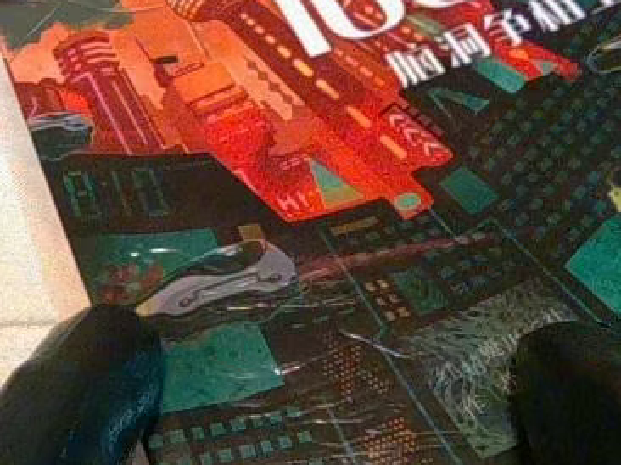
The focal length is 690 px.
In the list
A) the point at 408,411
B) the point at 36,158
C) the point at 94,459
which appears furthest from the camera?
the point at 36,158

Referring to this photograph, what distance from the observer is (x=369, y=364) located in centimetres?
10.1

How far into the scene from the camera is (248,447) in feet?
0.312

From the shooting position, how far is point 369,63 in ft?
0.430

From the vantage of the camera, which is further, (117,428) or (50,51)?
(50,51)

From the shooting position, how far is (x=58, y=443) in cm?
6.6

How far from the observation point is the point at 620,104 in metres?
0.125

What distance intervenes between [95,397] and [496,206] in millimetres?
71

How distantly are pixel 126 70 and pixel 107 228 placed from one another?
35 mm

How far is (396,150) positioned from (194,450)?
60 mm

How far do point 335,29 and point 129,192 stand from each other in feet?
0.168

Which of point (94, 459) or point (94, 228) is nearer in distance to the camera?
point (94, 459)

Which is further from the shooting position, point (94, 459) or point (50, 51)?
point (50, 51)

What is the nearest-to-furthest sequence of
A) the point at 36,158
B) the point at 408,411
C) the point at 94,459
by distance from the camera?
1. the point at 94,459
2. the point at 408,411
3. the point at 36,158

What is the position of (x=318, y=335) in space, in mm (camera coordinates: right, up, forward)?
(1, -16, 103)

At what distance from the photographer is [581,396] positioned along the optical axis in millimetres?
81

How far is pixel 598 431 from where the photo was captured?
7.6 centimetres

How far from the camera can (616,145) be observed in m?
0.121

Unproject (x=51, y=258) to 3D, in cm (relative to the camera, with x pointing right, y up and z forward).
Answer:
(-4.4, -0.5, 11.4)

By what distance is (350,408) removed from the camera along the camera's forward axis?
9.8cm

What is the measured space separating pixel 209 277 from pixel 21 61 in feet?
0.207

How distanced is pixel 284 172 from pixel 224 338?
1.25 inches

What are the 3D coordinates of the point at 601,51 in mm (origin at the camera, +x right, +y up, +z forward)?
(53, 33, 132)
